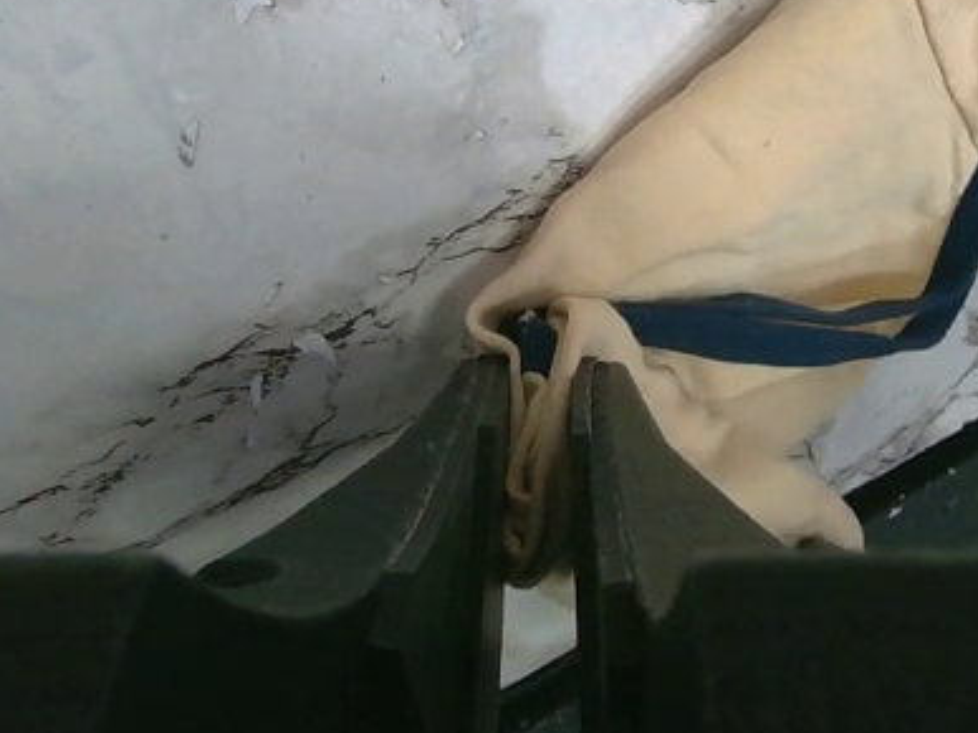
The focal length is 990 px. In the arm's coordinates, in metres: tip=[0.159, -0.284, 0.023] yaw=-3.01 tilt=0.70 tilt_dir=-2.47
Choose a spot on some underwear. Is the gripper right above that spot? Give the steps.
Underwear: pixel (835, 195)
Going straight down, the gripper lands at: (544, 382)
Offset right in the picture ≈ 0.062 m
Offset up in the picture ≈ 0.012 m
Picture right, in the arm's axes = (cos(yaw), sin(yaw)) = (cos(-3.01), sin(-3.01)) = (-0.991, -0.131)
Picture up, in the arm's axes = (-sin(yaw), cos(yaw)) = (0.131, -0.991)
Move = offset right × picture right + offset up × picture up = 0.062 × (-0.991, -0.131) + 0.012 × (0.131, -0.991) = (-0.060, -0.020) m
Goal = tip + move = (0.159, -0.284) + (-0.060, -0.020) = (0.099, -0.304) m
Length of the move = √((-0.060)² + (-0.020)²) = 0.063 m
Lined up (within 0.02 m)? 0.063 ≥ 0.02, so no
